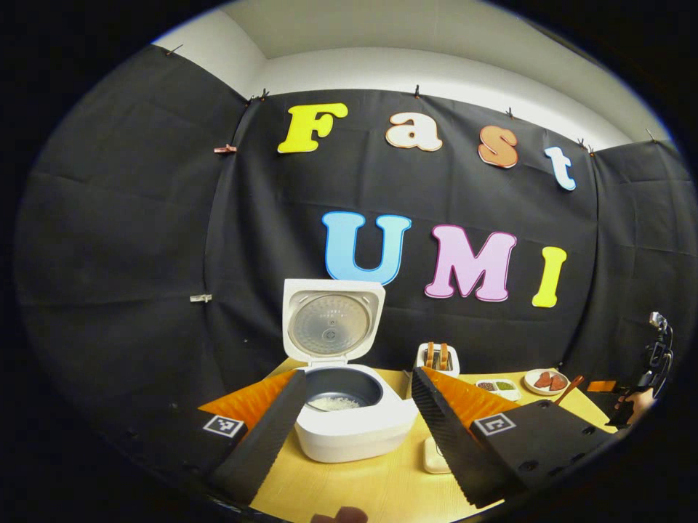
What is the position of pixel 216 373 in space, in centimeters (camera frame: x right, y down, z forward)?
(-65.1, 61.3, 87.9)

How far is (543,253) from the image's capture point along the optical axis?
723 millimetres

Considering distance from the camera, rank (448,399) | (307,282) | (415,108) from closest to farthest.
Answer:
(448,399) < (307,282) < (415,108)

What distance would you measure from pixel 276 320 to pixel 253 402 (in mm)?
871

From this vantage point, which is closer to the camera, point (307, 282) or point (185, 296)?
point (307, 282)

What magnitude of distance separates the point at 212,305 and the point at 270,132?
928 millimetres

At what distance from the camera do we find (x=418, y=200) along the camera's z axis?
81.4 cm

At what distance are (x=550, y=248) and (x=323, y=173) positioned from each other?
102.2 cm

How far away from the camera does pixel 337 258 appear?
86.3 centimetres

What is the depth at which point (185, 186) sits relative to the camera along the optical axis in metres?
0.698

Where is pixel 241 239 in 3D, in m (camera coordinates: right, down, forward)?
(-0.455, -0.108, 0.910)

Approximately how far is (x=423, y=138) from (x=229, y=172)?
0.856 metres

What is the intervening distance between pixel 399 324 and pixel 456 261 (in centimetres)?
34.4

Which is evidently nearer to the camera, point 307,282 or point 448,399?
point 448,399

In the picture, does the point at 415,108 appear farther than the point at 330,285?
Yes

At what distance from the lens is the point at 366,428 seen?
0.966 feet

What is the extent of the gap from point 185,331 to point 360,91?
4.720 ft

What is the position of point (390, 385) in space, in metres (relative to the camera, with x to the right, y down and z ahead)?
(0.140, 0.485, 0.689)

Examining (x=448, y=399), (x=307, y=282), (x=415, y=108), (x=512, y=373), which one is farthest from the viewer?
(x=415, y=108)

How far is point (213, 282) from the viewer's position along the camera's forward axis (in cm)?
89.1

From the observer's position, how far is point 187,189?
2.334ft

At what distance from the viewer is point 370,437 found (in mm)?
296

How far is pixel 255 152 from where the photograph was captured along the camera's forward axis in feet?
2.921
